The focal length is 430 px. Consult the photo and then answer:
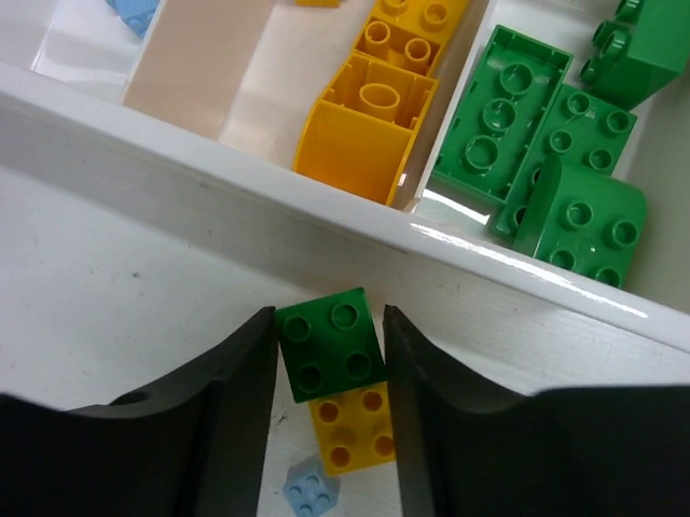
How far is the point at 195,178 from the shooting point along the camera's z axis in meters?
0.185

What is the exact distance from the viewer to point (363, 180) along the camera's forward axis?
0.130 metres

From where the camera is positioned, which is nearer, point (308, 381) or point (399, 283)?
point (308, 381)

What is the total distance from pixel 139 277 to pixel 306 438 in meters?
0.099

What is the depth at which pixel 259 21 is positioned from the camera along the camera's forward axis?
0.570ft

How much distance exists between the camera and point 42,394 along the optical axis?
182 mm

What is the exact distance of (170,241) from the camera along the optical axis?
183mm

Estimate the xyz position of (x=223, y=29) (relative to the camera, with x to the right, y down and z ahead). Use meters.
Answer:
(-0.044, -0.082, 0.149)

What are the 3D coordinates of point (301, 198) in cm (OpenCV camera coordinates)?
(-0.9, -1.3, 8.5)

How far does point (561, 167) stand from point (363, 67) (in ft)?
0.241

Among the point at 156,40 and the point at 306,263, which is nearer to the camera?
the point at 156,40

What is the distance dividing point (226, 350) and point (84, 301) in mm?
118

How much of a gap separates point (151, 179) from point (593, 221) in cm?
17.4

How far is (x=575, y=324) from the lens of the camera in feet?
0.559

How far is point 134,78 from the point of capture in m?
0.116

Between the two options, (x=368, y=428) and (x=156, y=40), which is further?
(x=368, y=428)

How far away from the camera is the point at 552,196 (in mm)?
138

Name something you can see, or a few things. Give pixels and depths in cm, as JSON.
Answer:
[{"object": "yellow brick", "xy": [353, 431], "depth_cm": 14.4}, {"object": "green brick", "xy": [329, 350], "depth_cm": 13.7}, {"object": "pale blue brick", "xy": [311, 491], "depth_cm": 16.6}]
